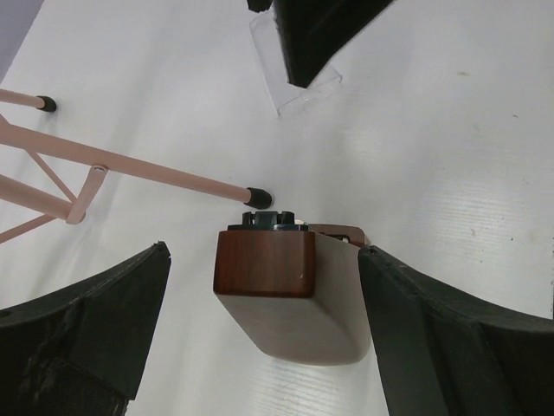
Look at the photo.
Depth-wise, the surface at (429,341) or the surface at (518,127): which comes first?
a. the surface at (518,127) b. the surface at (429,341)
b. the surface at (429,341)
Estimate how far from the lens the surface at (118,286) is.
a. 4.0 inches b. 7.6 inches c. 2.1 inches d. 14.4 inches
a. 4.0 inches
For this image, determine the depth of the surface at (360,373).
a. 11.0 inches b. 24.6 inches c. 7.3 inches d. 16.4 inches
a. 11.0 inches
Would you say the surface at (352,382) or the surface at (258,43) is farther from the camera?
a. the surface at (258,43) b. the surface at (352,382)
a. the surface at (258,43)
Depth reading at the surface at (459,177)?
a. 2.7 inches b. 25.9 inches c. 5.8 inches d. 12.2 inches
d. 12.2 inches
